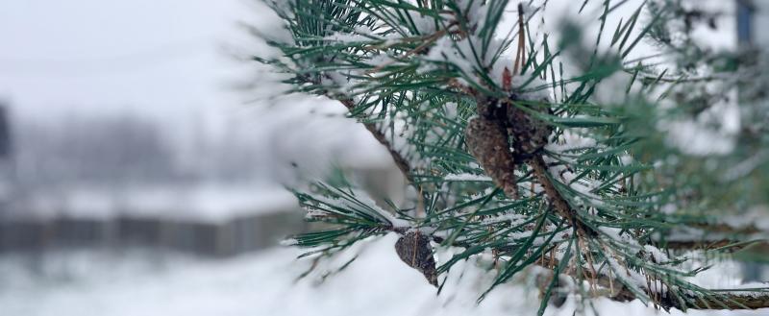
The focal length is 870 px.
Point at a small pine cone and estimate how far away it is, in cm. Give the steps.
Pixel: (492, 153)
Edges: (475, 118), (516, 198)
Size in pixels = sqrt((516 - 475)^2 + (198 - 118)^2) = 90 px
True size ≈ 4.5 cm
Distance from the camera = focal length * true size / size in pixels = 870 * 4.5 / 90 = 43.5 cm
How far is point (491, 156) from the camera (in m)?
0.434
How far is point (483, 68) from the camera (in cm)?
42.8
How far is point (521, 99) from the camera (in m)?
0.426
